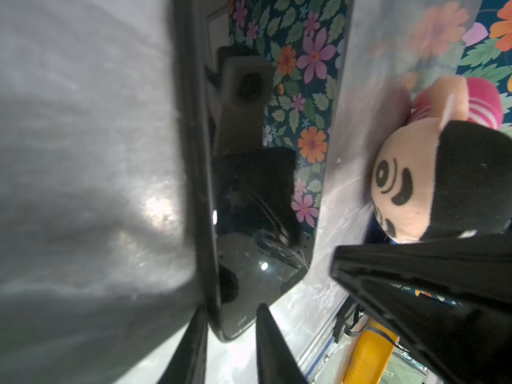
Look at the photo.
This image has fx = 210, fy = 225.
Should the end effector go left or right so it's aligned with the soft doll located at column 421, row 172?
right
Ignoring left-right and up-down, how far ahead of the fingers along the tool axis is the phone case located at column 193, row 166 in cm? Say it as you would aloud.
one centimetre
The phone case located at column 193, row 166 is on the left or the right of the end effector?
left
